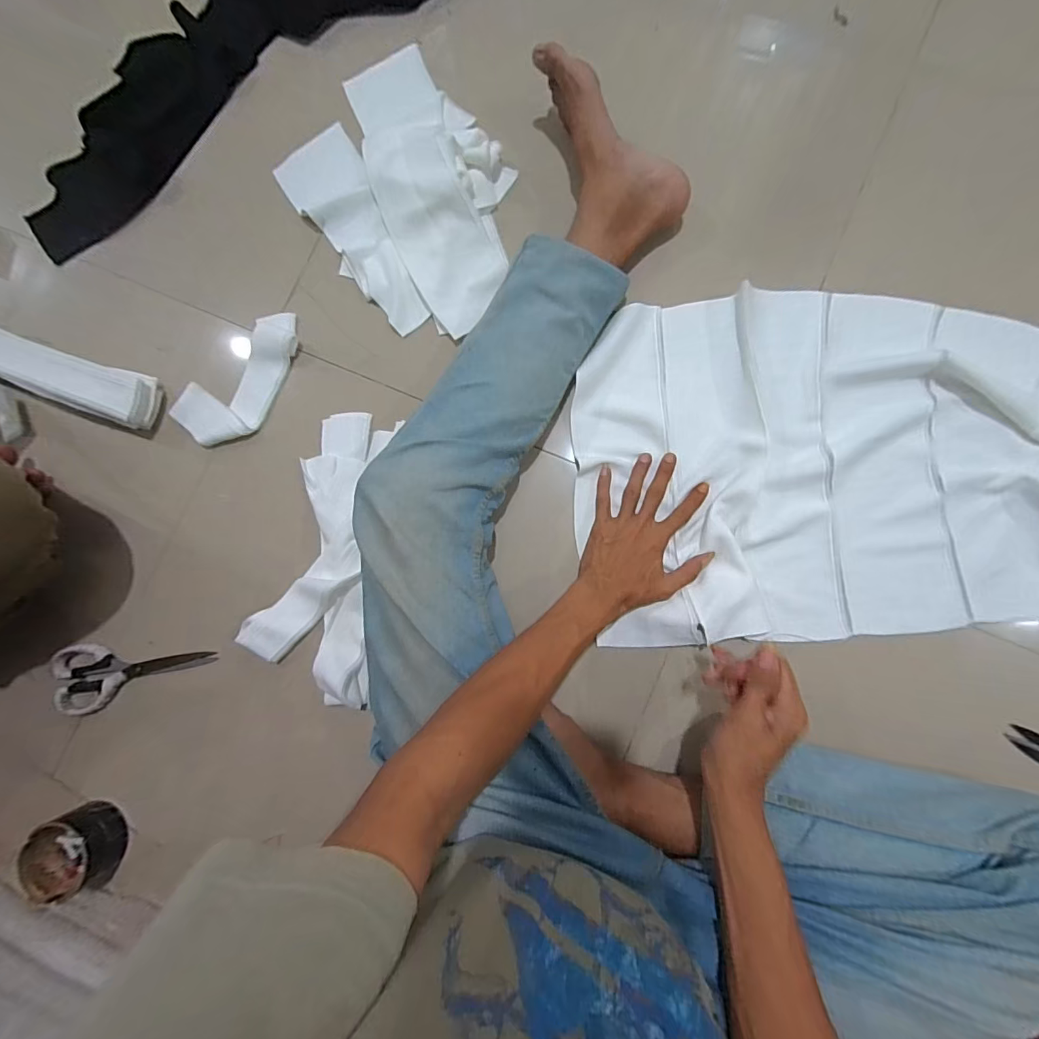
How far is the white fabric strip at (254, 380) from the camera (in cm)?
55.8
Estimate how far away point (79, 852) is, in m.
0.490
